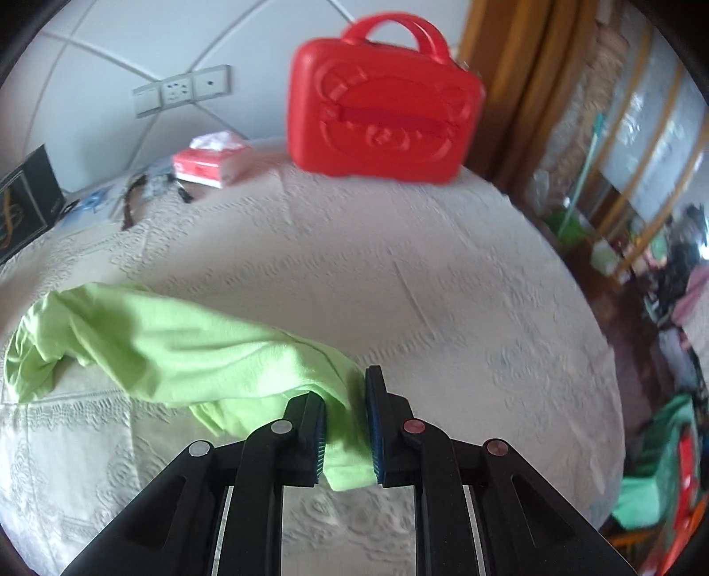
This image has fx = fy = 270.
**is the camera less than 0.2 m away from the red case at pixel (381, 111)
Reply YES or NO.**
NO

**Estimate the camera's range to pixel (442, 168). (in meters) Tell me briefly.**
Depth: 0.401 m.

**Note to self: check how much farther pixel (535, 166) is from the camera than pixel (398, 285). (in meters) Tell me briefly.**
About 0.486 m.

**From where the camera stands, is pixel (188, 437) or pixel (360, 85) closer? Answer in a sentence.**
That's pixel (188, 437).

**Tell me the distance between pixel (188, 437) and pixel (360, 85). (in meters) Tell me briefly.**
Roughly 0.446 m.

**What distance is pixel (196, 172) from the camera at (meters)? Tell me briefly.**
Depth: 0.360 m.

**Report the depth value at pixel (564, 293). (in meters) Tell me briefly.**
Close to 0.362 m.

